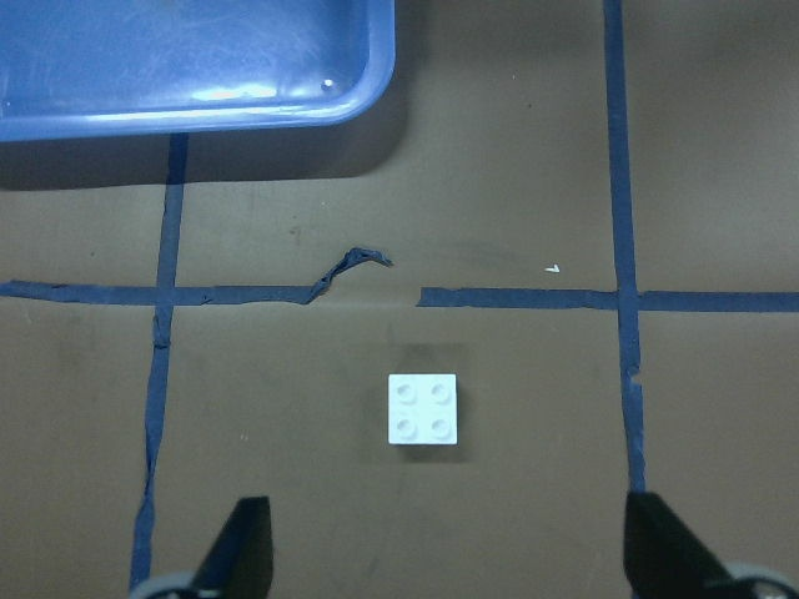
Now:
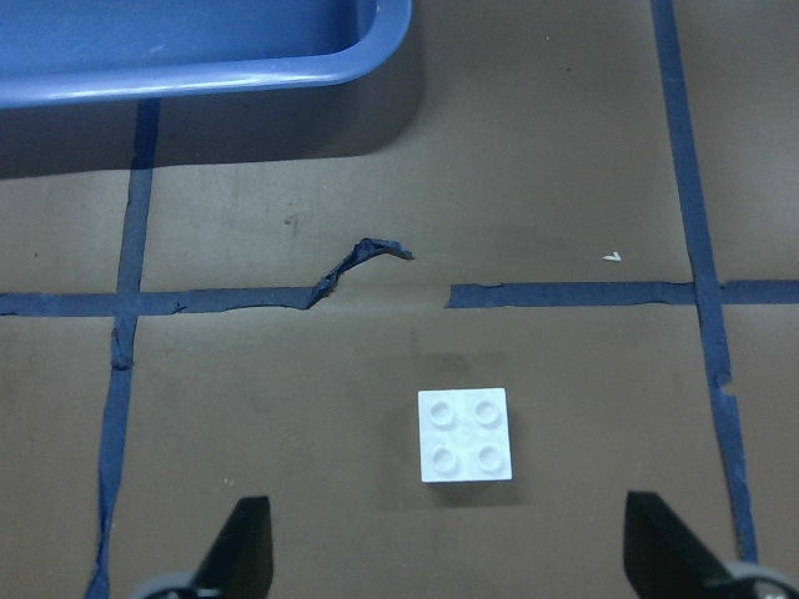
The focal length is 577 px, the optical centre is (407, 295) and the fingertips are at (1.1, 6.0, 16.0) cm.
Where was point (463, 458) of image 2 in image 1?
[420, 427]
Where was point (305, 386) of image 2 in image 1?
[303, 366]
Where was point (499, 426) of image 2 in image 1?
[449, 403]
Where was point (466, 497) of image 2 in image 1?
[424, 455]
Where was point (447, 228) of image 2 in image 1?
[421, 240]
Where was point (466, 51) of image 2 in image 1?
[443, 88]
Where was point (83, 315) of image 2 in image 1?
[130, 303]
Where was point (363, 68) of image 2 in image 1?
[355, 112]
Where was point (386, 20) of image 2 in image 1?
[374, 69]
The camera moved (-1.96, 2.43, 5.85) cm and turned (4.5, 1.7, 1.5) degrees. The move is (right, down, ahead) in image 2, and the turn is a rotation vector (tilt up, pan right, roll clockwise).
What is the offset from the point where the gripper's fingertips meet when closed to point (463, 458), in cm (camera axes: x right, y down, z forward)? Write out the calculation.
In image 1: (420, 427)
Lens distortion: small
Corrected for the turn = (420, 427) rotated by (-4.5, -1.7, -1.5) degrees = (407, 475)
Parallax in x = 407 - 463 = -56 px
Pixels from centre = 407 - 407 = 0 px
Depth = (focal length × move right - pixels from centre × move ahead) / parallax = (577 × (-1.96) - 0 × 5.85) / (-56) = (-1130.92 - 0) / (-56) = -1130.92 / (-56) = 20.2 cm
Right of the camera = (x - centre x) × depth / focal length = (463 - 407) × 20.2 / 577 = 2.0 cm
Down from the camera = (y - centre y) × depth / focal length = (458 - 295) × 20.2 / 577 = 5.7 cm
From the fingertips = (right, down, depth) - fingertips = (2.0, 5.7, 20.2) - (1.1, 6.0, 16.0) = (0.9, -0.3, 4.2) cm
Between the fingers? no
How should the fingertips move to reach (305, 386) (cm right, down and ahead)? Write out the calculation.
In image 1: (303, 366)
Lens distortion: small
Corrected for the turn = (303, 366) rotated by (-4.5, -1.7, -1.5) degrees = (286, 416)
Parallax in y = 416 - 386 = 30 px
Pixels from centre = 416 - 295 = 121 px
Depth = (focal length × move down - pixels from centre × move ahead) / parallax = (577 × 2.43 - 121 × 5.85) / 30 = (1402.11 - 707.85) / 30 = 694.26 / 30 = 23.1 cm
Right of the camera = (x - centre x) × depth / focal length = (305 - 407) × 23.1 / 577 = -4.1 cm
Down from the camera = (y - centre y) × depth / focal length = (386 - 295) × 23.1 / 577 = 3.6 cm
From the fingertips = (right, down, depth) - fingertips = (-4.1, 3.6, 23.1) - (1.1, 6.0, 16.0) = (-5.2, -2.4, 7.1) cm
Between the fingers? no
